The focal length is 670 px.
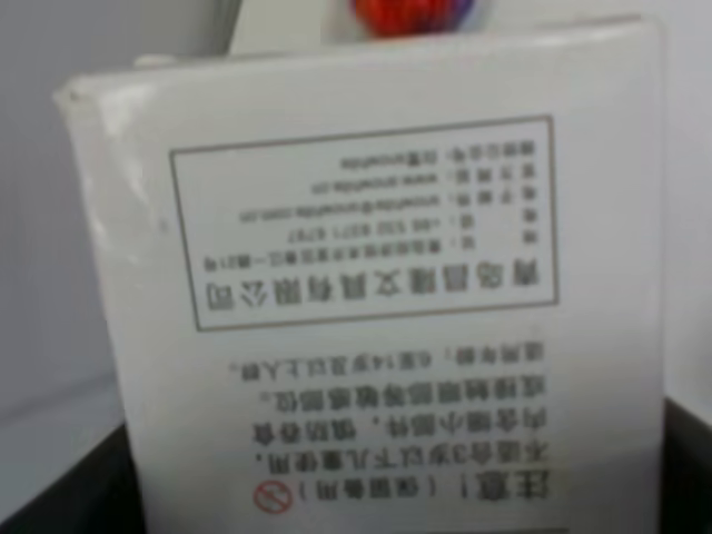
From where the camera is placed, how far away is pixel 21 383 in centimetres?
44.1

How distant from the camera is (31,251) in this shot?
41.3cm

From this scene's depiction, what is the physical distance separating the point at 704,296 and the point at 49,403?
40.8 centimetres

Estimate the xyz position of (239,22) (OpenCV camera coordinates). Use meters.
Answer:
(-0.070, -0.146, 0.417)

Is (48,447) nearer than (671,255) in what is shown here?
No

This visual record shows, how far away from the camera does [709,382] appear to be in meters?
0.336

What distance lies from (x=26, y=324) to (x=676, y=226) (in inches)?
14.97

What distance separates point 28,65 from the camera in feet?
1.250

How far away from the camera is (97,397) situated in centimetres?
48.6

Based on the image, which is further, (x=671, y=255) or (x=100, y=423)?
(x=100, y=423)

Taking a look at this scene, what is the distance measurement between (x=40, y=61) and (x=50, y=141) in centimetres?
4.4

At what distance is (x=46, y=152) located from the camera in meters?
0.390

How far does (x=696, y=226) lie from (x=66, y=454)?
0.435m

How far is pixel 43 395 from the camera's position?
18.05 inches

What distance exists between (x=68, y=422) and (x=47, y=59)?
0.250 metres

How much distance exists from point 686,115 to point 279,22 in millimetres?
231

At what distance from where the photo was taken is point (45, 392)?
458 mm

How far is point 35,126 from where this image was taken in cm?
38.8

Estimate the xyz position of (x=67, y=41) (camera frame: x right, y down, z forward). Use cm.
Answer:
(-16.0, -12.3, 38.1)

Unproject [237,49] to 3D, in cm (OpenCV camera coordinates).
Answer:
(-7.2, -13.0, 41.8)
